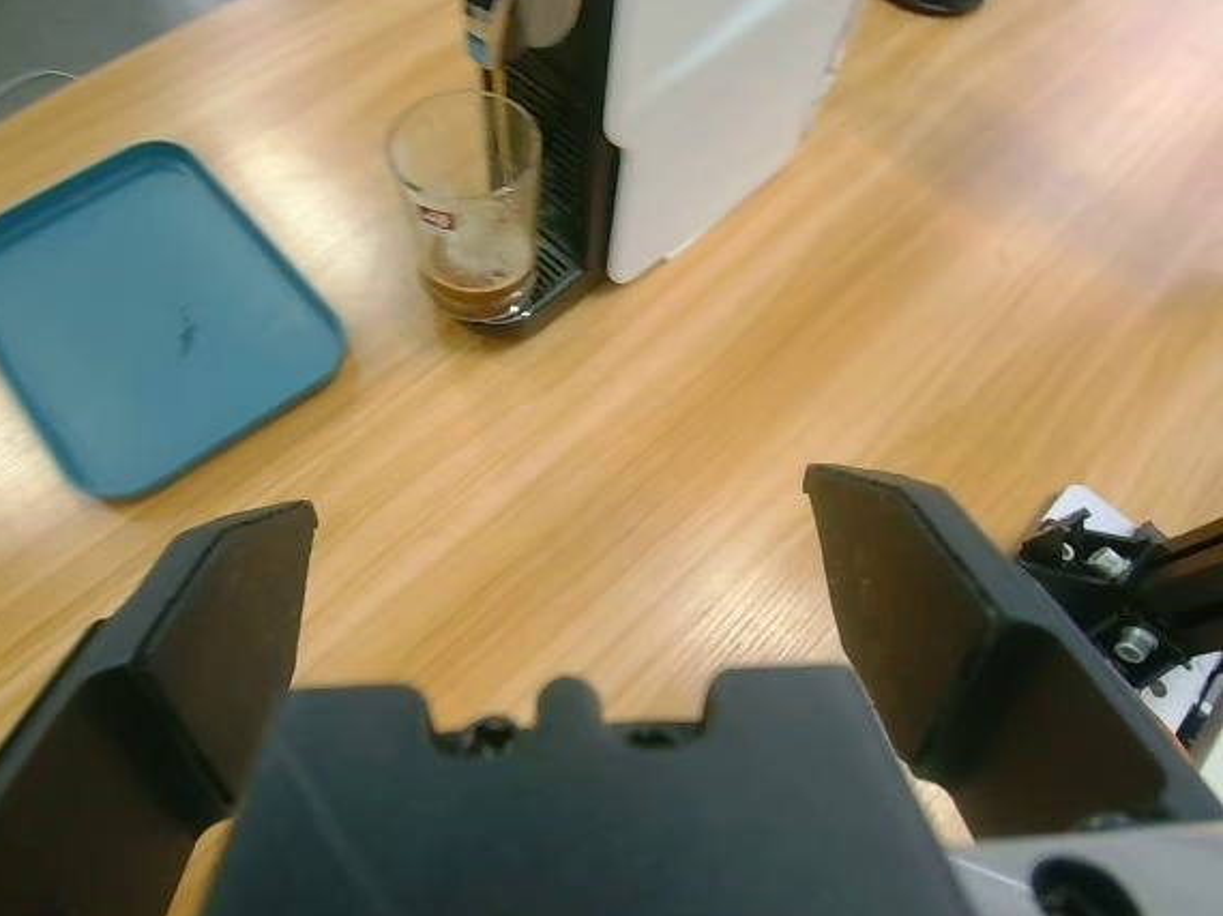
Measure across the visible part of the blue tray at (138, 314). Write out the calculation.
Actual size ≈ 17.2 cm
Edge pixels: (16, 390), (264, 236)
Size in the image = √((264 - 16)² + (390 - 236)²) = 292 px
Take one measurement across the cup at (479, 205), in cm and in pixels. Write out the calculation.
Actual size ≈ 6.2 cm
Edge pixels: (406, 205), (537, 205)
Size in the image = 537 - 406 = 131 px
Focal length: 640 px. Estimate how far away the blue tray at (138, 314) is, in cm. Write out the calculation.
Distance = focal length × actual size / size in the image = 640 × 17.2 / 292 = 37.7 cm
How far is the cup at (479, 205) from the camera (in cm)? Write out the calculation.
Distance = focal length × actual size / size in the image = 640 × 6.2 / 131 = 30.3 cm
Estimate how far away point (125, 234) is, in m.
0.409
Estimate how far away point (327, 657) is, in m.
0.322
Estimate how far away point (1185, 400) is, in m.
0.390
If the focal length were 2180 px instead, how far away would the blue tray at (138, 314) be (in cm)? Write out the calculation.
Distance = focal length × actual size / size in the image = 2180 × 17.2 / 292 = 128.4 cm
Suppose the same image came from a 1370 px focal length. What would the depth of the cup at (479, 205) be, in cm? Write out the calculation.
Distance = focal length × actual size / size in the image = 1370 × 6.2 / 131 = 64.8 cm
